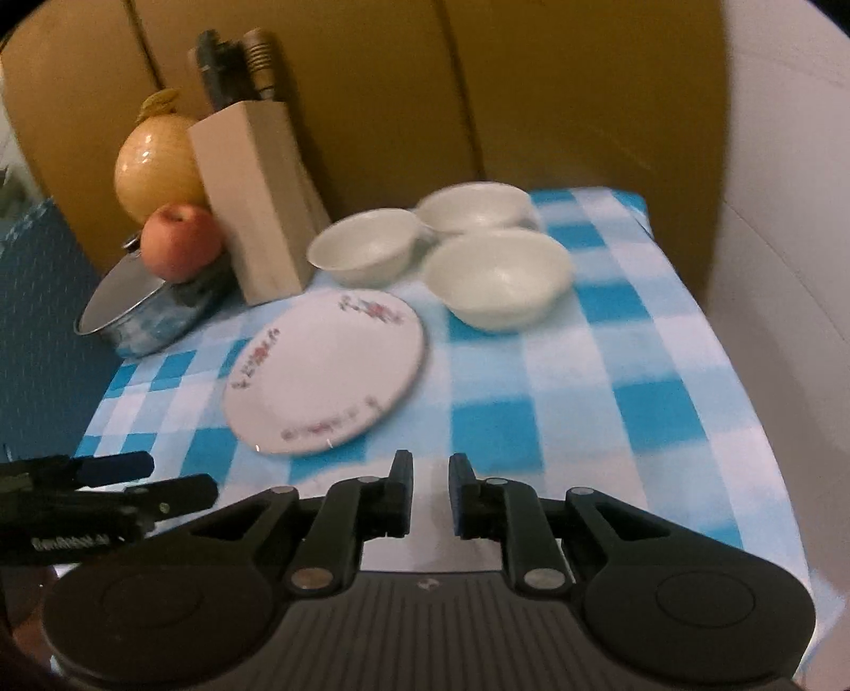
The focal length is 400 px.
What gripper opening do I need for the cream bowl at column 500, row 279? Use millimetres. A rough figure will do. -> Around 108 mm across.
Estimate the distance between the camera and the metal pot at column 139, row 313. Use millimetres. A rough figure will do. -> The camera is 342 mm from the metal pot at column 139, row 313.
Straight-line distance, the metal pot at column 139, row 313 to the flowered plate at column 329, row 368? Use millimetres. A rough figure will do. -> Roughly 240 mm in a straight line.
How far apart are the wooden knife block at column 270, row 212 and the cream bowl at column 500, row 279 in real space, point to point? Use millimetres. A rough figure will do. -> Somewhere around 233 mm.
